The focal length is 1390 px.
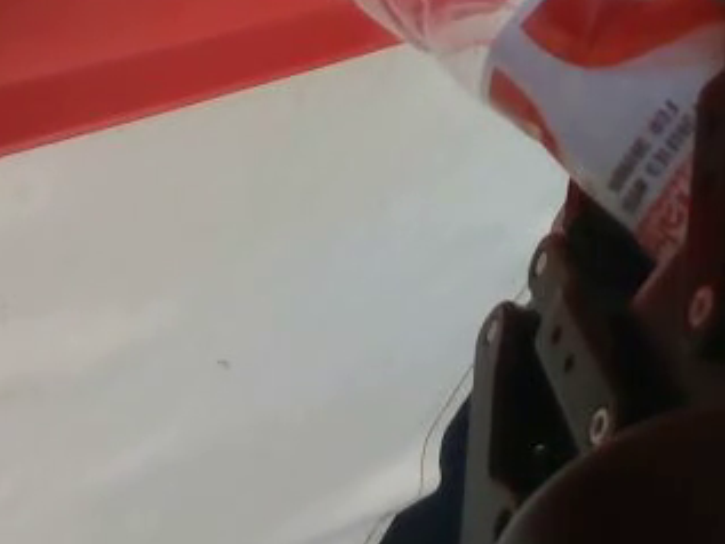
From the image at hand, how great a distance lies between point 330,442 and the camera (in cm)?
73.7

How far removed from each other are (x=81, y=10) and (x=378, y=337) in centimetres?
35.4

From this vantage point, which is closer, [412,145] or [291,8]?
[291,8]

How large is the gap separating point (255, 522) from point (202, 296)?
0.260m

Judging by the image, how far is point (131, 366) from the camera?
0.508 m

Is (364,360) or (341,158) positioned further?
(364,360)

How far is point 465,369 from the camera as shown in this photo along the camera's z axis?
0.825m

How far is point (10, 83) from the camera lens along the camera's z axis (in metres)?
0.339

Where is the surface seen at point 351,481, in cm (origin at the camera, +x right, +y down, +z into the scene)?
(-0.6, 12.1, 81.6)

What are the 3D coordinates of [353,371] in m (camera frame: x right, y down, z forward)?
(-0.004, 0.048, 0.683)

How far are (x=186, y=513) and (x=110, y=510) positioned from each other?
0.236ft

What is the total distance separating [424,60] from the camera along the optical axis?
0.499 meters

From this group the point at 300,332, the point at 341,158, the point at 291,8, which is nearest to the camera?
the point at 291,8

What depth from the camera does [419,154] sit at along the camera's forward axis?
1.817ft

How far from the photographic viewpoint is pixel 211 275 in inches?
19.70

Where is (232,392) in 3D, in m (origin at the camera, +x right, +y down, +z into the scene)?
(-0.054, 0.050, 0.593)

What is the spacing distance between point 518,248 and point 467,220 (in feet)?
0.296

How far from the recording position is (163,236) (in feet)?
1.496

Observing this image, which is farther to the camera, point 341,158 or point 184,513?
point 184,513

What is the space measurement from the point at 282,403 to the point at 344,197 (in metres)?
0.145

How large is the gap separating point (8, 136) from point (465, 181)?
1.011 feet

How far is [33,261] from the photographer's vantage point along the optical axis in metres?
0.411

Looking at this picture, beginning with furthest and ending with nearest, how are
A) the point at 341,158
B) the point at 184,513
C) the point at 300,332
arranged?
the point at 184,513
the point at 300,332
the point at 341,158
